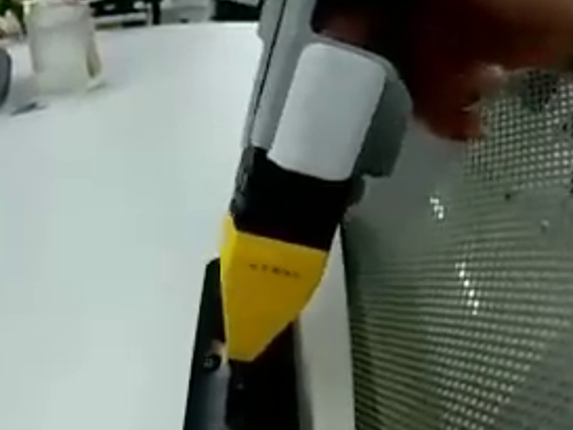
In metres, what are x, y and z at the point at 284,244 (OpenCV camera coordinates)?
(-0.001, 0.008, 0.116)

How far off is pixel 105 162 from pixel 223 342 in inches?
9.45

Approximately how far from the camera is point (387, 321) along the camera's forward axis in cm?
18.7

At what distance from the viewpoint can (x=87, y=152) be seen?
35.8 cm

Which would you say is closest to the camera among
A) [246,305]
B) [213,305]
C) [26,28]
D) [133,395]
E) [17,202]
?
[246,305]

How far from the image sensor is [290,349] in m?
0.158

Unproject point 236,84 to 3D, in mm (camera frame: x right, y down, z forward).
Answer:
(-63, -174, 572)

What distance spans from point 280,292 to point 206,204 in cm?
16.6

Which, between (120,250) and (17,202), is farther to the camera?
(17,202)

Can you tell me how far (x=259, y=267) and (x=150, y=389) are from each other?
74 mm

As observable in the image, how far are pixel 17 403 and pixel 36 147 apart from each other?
307 mm

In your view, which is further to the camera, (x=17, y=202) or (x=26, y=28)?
(x=26, y=28)

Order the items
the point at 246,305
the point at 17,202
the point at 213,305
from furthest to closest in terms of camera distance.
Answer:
the point at 17,202, the point at 213,305, the point at 246,305

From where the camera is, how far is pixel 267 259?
4.64 inches

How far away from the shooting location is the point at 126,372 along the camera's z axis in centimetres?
15.7

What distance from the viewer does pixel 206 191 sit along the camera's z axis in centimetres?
29.4

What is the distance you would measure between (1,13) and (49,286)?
537 millimetres

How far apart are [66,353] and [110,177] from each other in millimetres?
177

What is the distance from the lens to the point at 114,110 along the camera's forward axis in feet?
1.543

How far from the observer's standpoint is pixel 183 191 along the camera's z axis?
29.2cm

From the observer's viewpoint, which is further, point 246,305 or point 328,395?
point 328,395

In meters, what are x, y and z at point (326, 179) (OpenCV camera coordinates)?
(0.010, -0.009, 0.111)

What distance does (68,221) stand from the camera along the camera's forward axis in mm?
255
